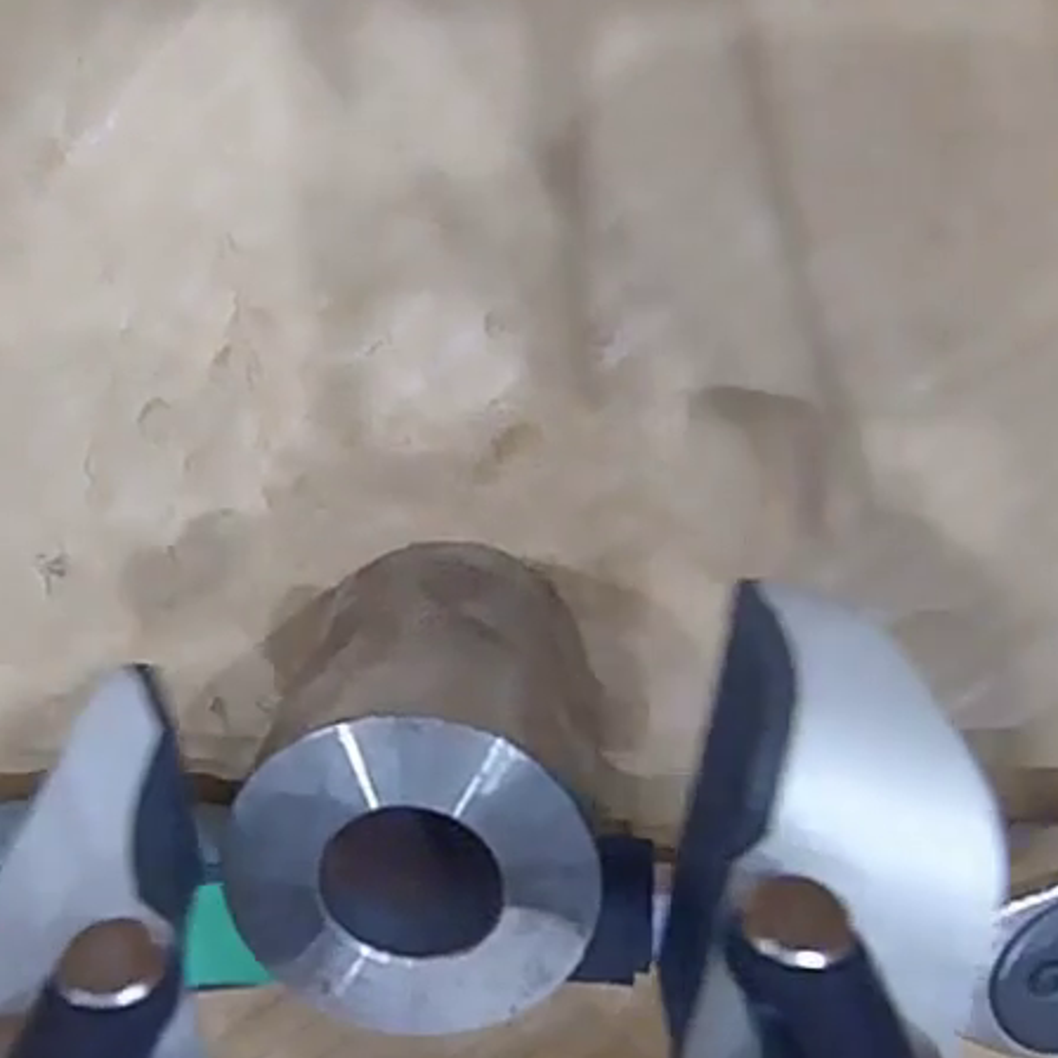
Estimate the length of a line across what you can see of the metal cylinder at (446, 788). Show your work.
Physical size: about 3.0 cm
Edges: (244, 788), (582, 788)
Size in pixels = 582 - 244 = 338 px
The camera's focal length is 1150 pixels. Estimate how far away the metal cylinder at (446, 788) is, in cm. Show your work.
Depth = focal length * physical size / size in pixels = 1150 * 3.0 / 338 = 10.2 cm
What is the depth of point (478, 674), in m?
0.111
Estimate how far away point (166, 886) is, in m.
0.106
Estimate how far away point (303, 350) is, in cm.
14.4
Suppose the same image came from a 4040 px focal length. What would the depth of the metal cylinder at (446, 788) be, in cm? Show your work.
Depth = focal length * physical size / size in pixels = 4040 * 3.0 / 338 = 35.9 cm
